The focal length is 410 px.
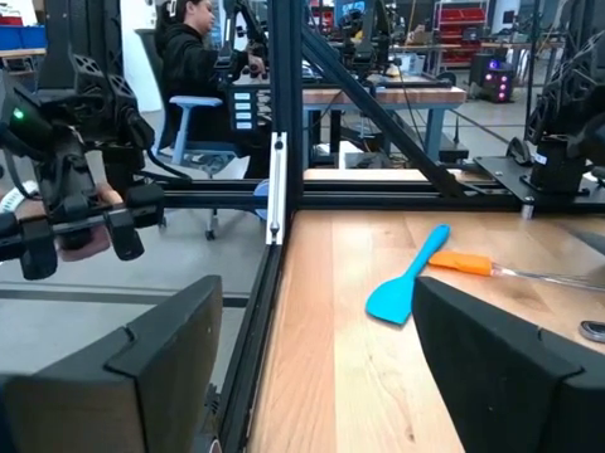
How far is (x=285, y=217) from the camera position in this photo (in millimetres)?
509

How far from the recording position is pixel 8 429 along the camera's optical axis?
34 millimetres

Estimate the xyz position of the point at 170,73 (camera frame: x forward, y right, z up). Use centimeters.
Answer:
(194.2, -64.0, 74.1)

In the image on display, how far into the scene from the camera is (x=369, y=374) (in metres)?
0.30

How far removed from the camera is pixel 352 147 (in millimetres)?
3324

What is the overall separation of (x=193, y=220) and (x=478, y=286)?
2.34 m

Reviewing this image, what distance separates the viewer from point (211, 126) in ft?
6.76

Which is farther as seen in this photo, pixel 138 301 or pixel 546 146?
pixel 138 301

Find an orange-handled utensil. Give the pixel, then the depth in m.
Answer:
(474, 263), 0.421 m

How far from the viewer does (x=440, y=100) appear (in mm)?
1693

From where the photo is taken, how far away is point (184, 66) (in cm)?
191.8

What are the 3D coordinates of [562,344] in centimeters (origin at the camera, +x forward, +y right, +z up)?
(7.1, 4.4, -2.0)

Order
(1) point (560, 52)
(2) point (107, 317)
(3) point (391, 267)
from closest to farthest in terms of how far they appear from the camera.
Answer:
1. (3) point (391, 267)
2. (1) point (560, 52)
3. (2) point (107, 317)

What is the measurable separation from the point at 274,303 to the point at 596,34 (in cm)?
44.3

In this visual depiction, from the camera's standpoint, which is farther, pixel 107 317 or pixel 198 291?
pixel 107 317

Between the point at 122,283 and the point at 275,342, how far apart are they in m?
1.78

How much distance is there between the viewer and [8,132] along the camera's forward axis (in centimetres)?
29.0

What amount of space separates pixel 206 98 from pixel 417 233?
166.2 cm

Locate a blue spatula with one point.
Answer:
(405, 283)
